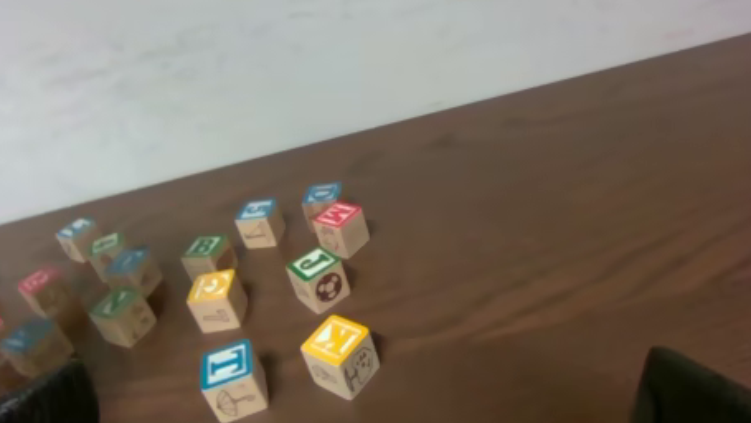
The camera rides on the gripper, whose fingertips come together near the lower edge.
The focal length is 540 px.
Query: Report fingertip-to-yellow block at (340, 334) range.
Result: About 212 mm.
